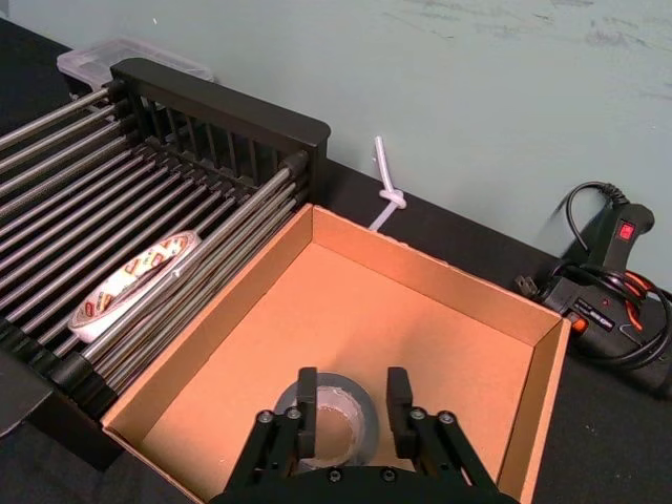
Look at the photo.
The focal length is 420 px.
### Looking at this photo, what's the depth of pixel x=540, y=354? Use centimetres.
Close to 27.1 centimetres.

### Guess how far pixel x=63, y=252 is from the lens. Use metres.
It's roughly 0.325 metres from the lens.

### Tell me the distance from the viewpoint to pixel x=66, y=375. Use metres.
It's about 0.180 metres away.

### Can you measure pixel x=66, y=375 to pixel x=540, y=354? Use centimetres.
Approximately 26.9 centimetres.

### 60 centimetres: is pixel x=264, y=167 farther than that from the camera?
No.

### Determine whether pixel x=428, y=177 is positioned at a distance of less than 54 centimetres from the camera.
Yes.

